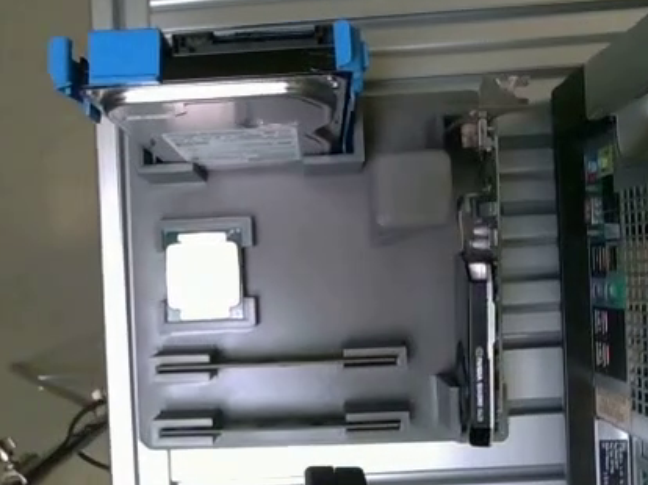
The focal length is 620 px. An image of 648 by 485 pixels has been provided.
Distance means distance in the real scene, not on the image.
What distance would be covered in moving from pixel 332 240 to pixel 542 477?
189mm

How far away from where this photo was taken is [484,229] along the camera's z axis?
293 mm

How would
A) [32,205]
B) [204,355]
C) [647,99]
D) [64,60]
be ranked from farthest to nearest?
[32,205] → [204,355] → [647,99] → [64,60]

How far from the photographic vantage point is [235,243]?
35.6cm

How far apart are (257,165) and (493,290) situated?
147mm

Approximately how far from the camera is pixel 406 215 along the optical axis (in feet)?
0.76

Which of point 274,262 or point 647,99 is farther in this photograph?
point 274,262

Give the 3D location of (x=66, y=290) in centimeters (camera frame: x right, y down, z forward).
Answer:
(-52.9, 9.8, 123.2)

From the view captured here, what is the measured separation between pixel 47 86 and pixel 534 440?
1218mm

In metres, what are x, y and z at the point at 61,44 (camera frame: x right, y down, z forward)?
(-0.093, -0.070, 0.212)

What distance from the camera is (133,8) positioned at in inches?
15.09

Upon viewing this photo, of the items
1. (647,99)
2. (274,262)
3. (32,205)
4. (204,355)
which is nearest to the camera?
(647,99)

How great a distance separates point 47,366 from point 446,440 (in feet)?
3.54

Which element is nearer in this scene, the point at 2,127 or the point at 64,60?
the point at 64,60

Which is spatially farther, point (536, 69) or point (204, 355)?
point (536, 69)

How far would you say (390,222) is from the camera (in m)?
0.23

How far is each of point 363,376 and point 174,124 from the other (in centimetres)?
18.5

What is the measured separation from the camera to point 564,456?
37.0cm

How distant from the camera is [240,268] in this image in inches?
14.00

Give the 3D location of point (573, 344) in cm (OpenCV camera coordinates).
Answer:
(14.2, 5.9, 35.8)

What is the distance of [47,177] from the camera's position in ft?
4.09

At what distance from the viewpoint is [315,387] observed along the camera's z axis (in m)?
0.36

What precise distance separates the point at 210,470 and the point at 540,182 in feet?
0.87
